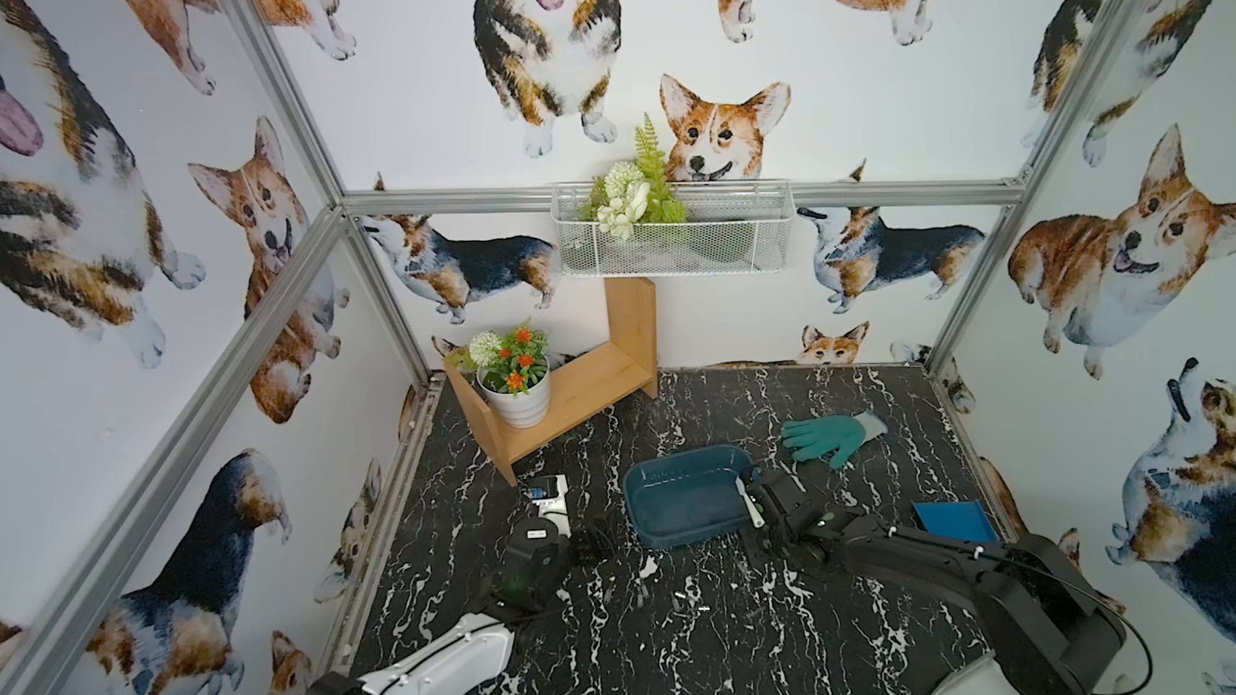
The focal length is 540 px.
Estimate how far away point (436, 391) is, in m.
1.244
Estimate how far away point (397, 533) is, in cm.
99.1
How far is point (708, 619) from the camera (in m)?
0.880
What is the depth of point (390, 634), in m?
0.870
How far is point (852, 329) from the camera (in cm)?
121.5
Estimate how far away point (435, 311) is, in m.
1.141
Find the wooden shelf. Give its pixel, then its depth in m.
(590, 380), 1.162 m
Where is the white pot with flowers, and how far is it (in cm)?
(512, 367), 94.3 cm
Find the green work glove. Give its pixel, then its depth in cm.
(842, 437), 110.1 cm
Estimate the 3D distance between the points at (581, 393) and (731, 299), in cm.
37.3
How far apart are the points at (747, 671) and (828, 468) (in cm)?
42.5
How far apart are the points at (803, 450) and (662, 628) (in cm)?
45.5
